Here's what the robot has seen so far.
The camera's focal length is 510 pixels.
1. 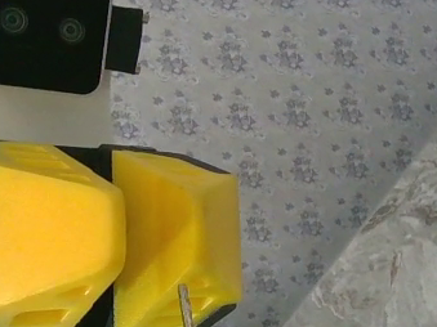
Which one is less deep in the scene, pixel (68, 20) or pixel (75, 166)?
pixel (75, 166)

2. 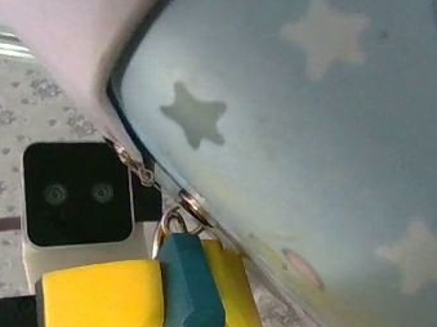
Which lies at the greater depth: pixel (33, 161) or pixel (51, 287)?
pixel (33, 161)

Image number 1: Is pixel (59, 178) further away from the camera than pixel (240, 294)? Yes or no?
no

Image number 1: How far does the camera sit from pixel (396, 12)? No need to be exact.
79 cm

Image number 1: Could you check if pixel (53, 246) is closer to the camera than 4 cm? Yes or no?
no

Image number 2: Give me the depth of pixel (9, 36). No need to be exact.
81 cm

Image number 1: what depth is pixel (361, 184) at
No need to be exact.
81 cm

